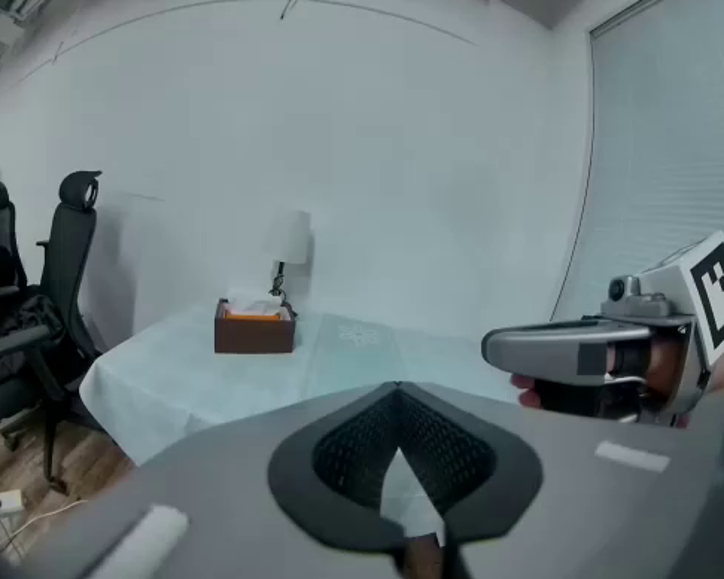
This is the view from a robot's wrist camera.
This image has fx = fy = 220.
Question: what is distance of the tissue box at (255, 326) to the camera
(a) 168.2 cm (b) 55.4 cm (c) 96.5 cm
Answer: (b)

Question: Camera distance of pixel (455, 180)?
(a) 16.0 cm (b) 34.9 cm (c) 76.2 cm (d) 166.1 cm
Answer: (c)

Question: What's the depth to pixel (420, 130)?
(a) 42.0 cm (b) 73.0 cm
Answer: (b)

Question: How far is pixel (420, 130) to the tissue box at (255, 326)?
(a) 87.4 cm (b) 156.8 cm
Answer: (a)

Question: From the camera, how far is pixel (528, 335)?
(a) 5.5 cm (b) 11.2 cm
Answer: (b)

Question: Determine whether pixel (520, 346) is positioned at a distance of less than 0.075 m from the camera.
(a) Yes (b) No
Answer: (b)

